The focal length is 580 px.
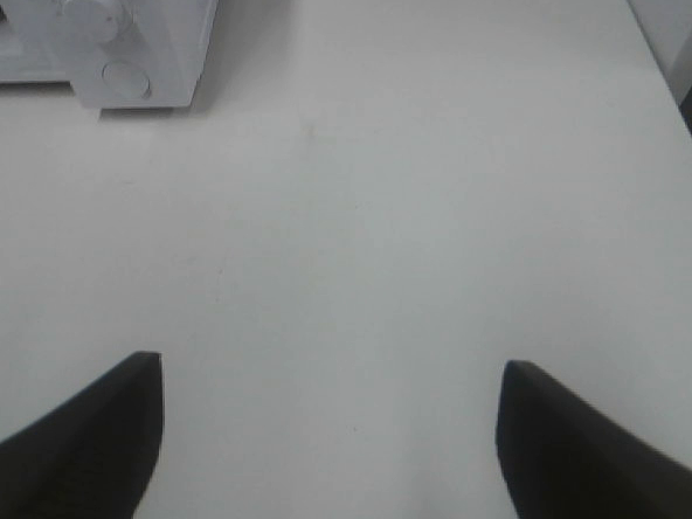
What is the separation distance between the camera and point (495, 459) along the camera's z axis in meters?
0.340

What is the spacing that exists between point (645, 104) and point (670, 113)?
0.068ft

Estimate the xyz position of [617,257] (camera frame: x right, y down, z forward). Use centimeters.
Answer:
(19.1, -0.1, 41.7)

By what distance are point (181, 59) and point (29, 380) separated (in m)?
0.259

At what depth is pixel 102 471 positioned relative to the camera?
89 millimetres

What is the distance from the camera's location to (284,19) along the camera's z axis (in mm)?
581

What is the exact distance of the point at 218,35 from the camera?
56.8cm

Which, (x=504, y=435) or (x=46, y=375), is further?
(x=46, y=375)

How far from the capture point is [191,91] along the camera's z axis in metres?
0.486

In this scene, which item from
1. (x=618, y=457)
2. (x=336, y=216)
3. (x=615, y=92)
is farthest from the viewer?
(x=615, y=92)

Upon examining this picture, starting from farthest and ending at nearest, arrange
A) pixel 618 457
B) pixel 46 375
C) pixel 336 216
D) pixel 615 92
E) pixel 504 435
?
pixel 615 92, pixel 336 216, pixel 46 375, pixel 504 435, pixel 618 457

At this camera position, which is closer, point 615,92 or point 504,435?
point 504,435

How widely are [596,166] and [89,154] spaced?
410 mm

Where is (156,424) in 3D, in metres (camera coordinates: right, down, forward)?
(-0.037, 0.032, 0.115)

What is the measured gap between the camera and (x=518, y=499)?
11.4cm

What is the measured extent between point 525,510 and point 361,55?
49.8 cm

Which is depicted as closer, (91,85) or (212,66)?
(91,85)

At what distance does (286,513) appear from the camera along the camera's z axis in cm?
32.5

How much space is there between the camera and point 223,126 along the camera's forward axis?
19.57 inches

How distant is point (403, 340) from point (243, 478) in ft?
0.420

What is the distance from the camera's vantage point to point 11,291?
0.409 meters

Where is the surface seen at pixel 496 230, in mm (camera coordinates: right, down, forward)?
(110, -21, 432)

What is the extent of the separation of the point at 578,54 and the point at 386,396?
0.378 metres
